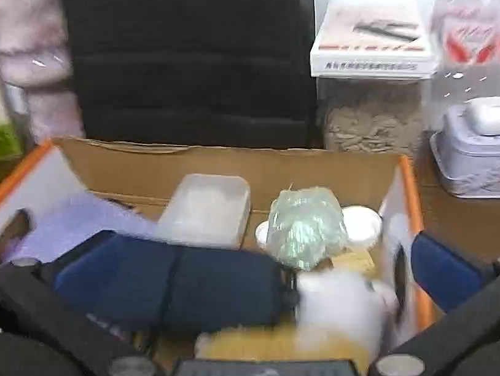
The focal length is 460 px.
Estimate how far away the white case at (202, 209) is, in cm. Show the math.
Real size ~ 7.0 cm
Endpoints: (165, 207), (249, 213)
Size in the image = sqrt((249 - 165)**2 + (213 - 207)**2) = 84 px
Distance from the camera = focal length * real size / size in the image = 460 * 7.0 / 84 = 38.3 cm
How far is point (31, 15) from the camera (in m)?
0.43
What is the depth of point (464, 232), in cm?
37.3
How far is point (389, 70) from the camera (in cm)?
34.8
